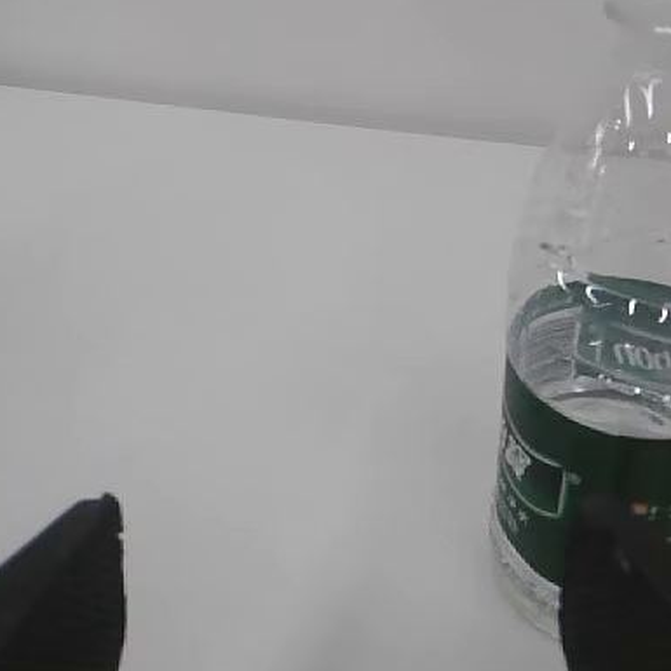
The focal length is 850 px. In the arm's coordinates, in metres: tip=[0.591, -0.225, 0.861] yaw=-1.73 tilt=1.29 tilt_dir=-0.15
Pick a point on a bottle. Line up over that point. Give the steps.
Bottle: at (649, 398)
Where the gripper would land: below the image
Gap right in the image ≈ 0.065 m
Gap up in the image ≈ 0.051 m
Image right, in the arm's axes = (cos(yaw), sin(yaw)) = (cos(-1.73), sin(-1.73)) = (-0.159, -0.987)
Image up, in the arm's axes = (-sin(yaw), cos(yaw)) = (0.987, -0.159)
Move = gap right · image right + gap up · image up = 0.065 · (-0.159, -0.987) + 0.051 · (0.987, -0.159) = (0.040, -0.072) m
New position = tip + move = (0.591, -0.225) + (0.040, -0.072) = (0.631, -0.297) m
Length of the move = √(0.040² + (-0.072)²) = 0.082 m
Already lined up (within 0.02 m)? 0.082 ≥ 0.02, so no
